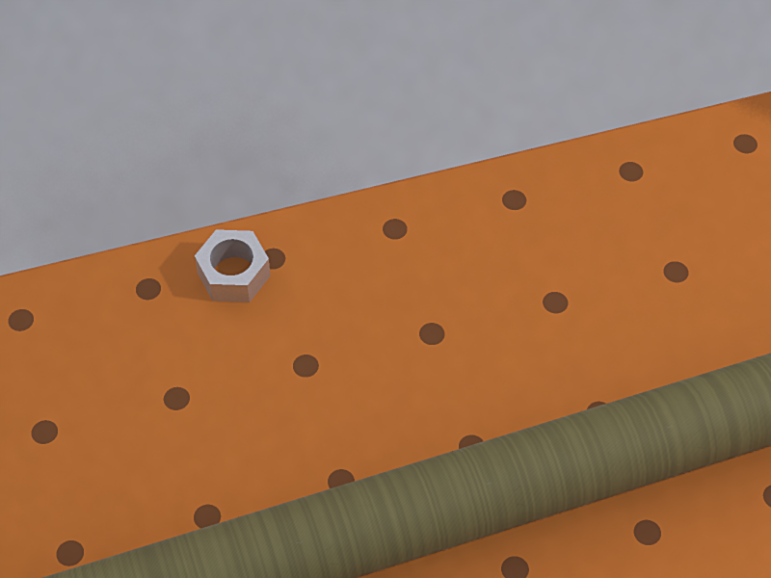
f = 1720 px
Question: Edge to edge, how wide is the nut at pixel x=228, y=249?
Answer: about 2.2 cm

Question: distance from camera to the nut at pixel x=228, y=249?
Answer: about 52.1 cm

